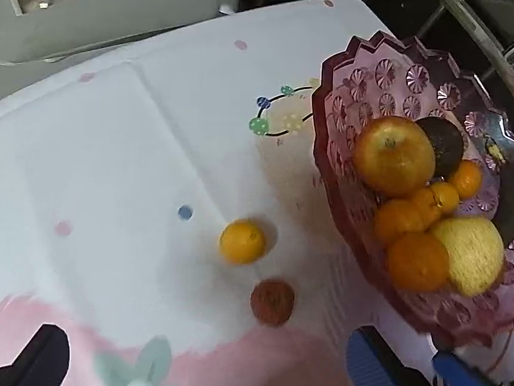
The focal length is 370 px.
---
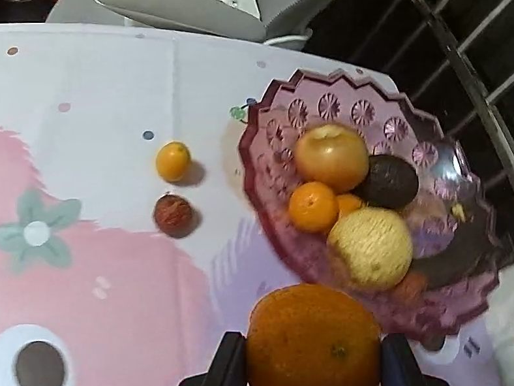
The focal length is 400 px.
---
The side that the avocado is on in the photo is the right.
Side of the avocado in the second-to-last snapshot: right.
